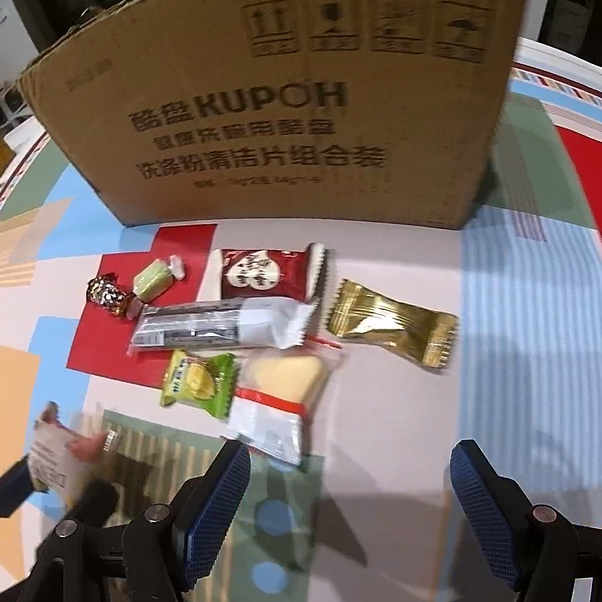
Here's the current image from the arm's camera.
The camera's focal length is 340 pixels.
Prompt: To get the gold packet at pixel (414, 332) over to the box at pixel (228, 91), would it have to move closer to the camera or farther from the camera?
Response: closer

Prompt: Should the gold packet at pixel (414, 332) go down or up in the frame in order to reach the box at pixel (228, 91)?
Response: up

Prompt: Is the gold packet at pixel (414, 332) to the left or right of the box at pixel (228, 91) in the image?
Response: right

